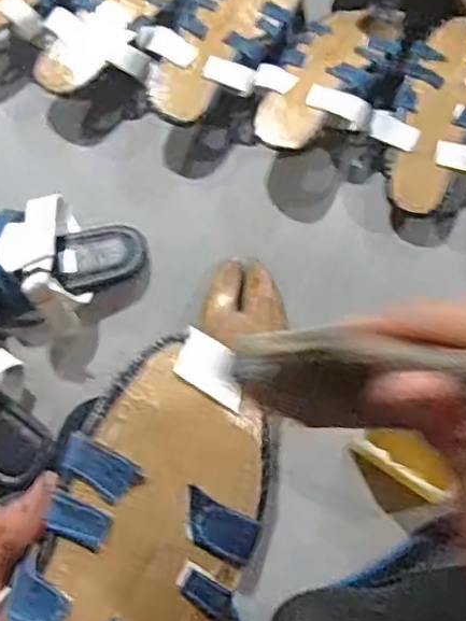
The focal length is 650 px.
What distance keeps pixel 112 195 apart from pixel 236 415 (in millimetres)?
412

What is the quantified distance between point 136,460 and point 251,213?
0.417m

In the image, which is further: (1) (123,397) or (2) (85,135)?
(2) (85,135)

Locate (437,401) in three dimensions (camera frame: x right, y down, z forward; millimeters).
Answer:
(63, 28, 205)

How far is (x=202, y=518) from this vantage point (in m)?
0.297

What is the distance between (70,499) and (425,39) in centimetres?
59.9

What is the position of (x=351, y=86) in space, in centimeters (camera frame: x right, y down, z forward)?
(11.7, -22.2, 63.9)

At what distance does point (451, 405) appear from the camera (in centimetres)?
20.5

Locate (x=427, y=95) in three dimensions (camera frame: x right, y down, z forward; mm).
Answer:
(195, -216, 651)

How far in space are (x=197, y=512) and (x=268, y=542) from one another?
1.054 feet

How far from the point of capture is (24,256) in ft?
1.906

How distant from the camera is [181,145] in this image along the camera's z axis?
66.9 cm

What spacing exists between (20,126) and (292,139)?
280 millimetres

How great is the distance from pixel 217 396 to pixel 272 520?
319mm

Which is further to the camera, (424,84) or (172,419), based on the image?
(424,84)

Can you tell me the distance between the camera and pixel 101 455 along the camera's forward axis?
28.6cm

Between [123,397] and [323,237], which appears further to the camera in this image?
[323,237]

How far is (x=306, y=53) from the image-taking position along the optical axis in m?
0.663

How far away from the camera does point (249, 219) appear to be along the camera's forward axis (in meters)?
0.668

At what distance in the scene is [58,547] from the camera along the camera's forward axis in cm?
27.1

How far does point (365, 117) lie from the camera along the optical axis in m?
0.653
